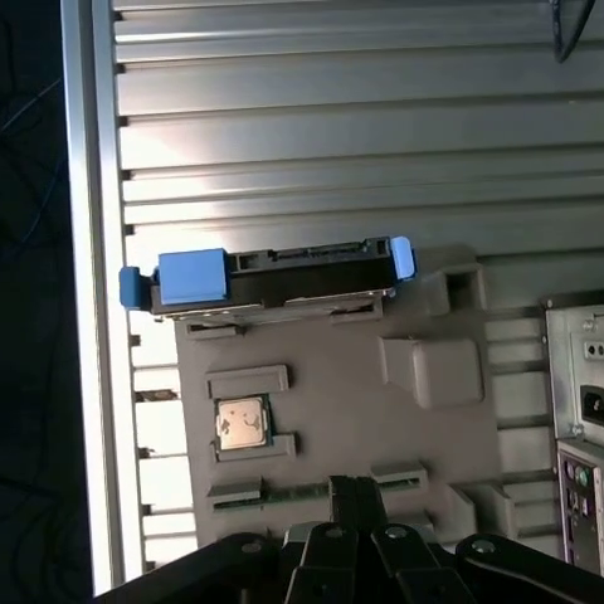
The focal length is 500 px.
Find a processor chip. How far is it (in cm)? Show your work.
Location: (242, 428)
Endpoints: (217, 426), (266, 421)
Size in the image = √((266 - 217)² + (426 - 421)²) = 49 px
True size ≈ 3.3 cm
Depth = focal length · true size / size in the image = 500 · 3.3 / 49 = 33.7 cm
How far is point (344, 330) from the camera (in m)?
0.351
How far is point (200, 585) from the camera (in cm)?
9.2
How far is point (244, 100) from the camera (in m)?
0.362
